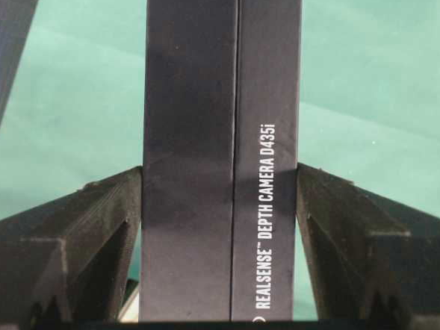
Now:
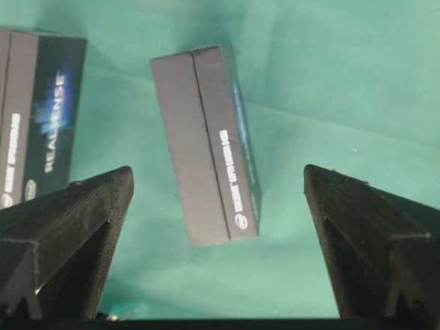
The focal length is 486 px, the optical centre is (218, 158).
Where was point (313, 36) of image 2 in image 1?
[339, 36]
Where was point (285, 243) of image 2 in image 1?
hidden
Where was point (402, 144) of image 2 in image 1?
[417, 139]
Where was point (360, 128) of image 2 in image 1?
[379, 123]
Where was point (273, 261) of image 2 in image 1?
hidden
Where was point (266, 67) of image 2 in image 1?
hidden
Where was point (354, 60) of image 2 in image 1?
[376, 60]
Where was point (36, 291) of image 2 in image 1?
on the gripper
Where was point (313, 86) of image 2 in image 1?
[337, 82]
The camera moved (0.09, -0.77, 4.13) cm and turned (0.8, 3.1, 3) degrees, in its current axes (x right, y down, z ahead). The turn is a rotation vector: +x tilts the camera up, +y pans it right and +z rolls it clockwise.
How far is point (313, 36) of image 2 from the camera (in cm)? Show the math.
Match in image 1: (339, 36)
Lens distortion: small
Without the rotation = (339, 36) rotated by (-0.8, -3.1, -3) degrees = (305, 39)
Shift in x = 305 − 313 = -8 px, too small to triangulate
Depth by eye ≈ 40.8 cm
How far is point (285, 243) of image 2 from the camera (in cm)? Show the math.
Match in image 1: hidden, so can't triangulate
Depth by eye ≈ 45.0 cm
